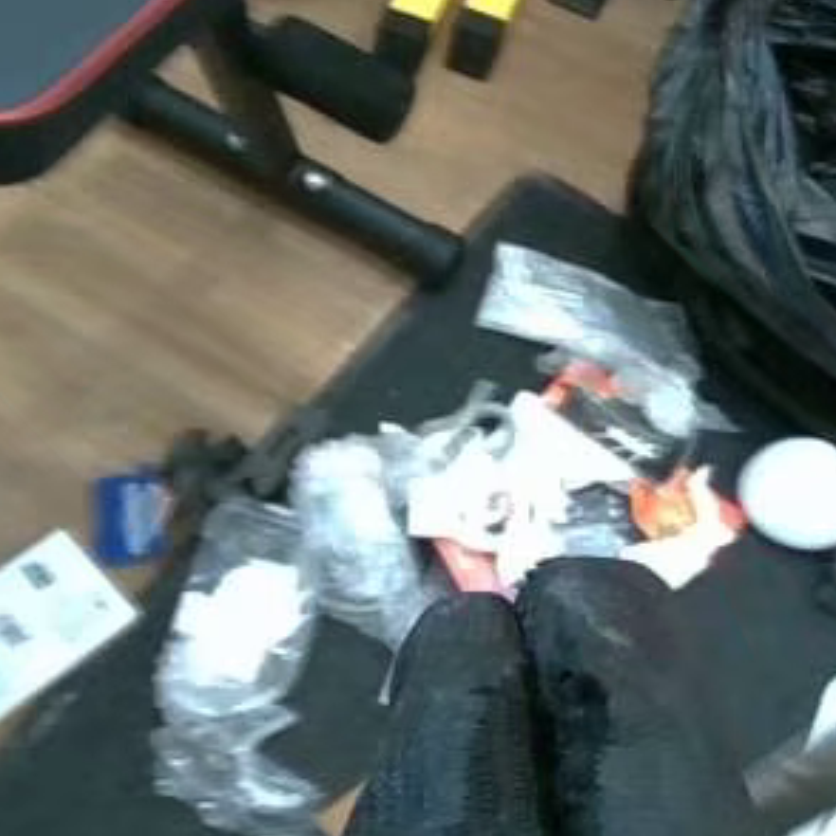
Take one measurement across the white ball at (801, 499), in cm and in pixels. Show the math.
Physical size ≈ 9.6 cm
Endpoints: (801, 436), (801, 550)
Size in the image = 550 - 436 = 114 px
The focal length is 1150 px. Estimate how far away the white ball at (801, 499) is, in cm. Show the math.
Distance from the camera = focal length × physical size / size in the image = 1150 × 9.6 / 114 = 96.8 cm
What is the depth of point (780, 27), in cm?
95.0
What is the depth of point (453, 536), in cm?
86.7
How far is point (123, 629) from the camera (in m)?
0.83
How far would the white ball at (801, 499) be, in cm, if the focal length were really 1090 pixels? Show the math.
Distance from the camera = focal length × physical size / size in the image = 1090 × 9.6 / 114 = 91.8 cm
